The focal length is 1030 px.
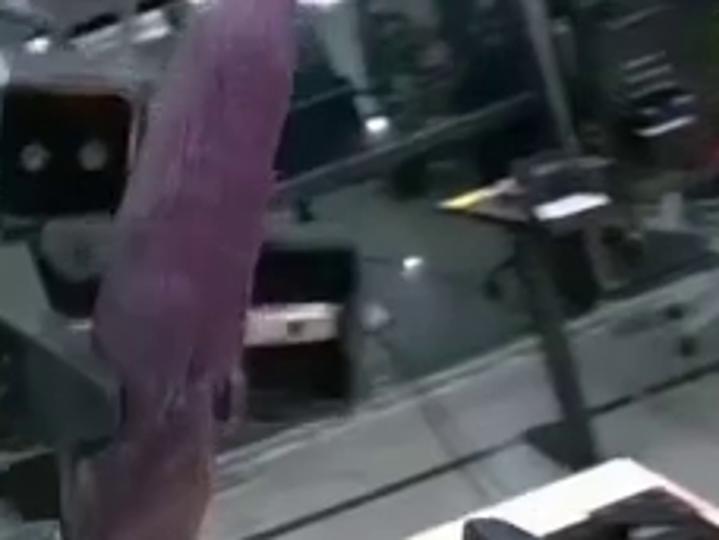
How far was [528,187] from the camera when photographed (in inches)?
110.17

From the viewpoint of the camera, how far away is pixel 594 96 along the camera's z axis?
2.48m

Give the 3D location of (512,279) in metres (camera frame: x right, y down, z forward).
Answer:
(0.540, 0.045, 3.917)

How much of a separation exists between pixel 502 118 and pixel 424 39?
39.5cm

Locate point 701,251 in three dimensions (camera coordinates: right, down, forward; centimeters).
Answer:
(114.6, -5.0, 377.6)

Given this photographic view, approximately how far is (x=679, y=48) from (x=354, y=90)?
1.49 metres

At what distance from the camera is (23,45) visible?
343 mm

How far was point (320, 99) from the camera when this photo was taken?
3749 mm

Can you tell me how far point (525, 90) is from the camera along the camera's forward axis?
383.8 centimetres

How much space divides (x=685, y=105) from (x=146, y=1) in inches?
70.77

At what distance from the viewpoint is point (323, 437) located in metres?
3.74

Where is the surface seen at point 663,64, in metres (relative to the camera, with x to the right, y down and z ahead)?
(0.653, -0.443, 2.463)

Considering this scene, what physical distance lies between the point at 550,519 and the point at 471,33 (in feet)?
10.30

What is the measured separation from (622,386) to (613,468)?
272.9 centimetres

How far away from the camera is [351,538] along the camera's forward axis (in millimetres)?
2914

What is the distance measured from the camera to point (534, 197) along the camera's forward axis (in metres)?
2.70

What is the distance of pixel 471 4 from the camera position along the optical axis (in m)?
3.77
